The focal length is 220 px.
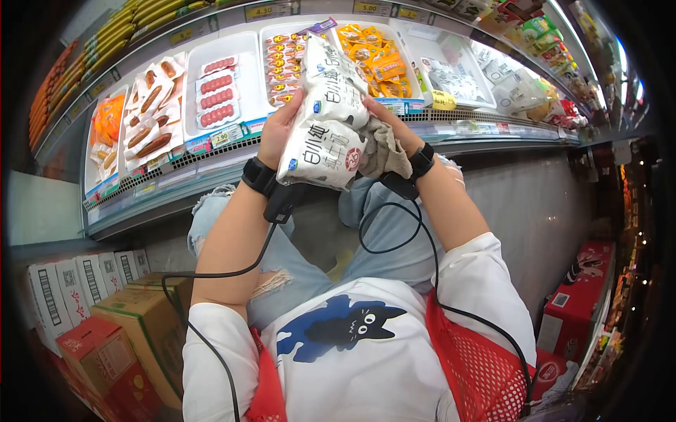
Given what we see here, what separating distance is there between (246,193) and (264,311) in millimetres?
241

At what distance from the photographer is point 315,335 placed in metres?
0.260

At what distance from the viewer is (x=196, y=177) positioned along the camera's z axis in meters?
0.458

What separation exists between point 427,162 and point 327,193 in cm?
72.2

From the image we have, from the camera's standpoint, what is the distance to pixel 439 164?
1.049ft

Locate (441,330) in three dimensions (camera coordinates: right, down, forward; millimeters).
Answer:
(142, 160, 243)

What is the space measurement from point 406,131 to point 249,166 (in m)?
0.231

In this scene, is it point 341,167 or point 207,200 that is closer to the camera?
point 341,167

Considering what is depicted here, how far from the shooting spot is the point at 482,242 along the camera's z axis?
30.7 centimetres

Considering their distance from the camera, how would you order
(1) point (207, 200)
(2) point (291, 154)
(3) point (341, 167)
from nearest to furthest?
(2) point (291, 154) < (3) point (341, 167) < (1) point (207, 200)

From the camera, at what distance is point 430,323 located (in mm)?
274

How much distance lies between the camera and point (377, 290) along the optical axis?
1.216ft

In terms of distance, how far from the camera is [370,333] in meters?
0.250

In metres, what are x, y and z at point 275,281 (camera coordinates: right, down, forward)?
(-0.116, 0.122, 0.375)

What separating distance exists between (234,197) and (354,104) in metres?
0.203

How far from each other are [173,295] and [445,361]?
73.8 centimetres

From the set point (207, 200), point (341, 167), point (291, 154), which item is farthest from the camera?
point (207, 200)

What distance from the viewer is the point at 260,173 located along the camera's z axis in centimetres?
25.9

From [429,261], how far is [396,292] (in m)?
0.119

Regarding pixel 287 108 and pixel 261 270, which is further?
pixel 261 270

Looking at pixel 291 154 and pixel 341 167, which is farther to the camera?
pixel 341 167

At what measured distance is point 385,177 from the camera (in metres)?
0.331

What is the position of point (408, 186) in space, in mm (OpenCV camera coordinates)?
(115, -48, 340)
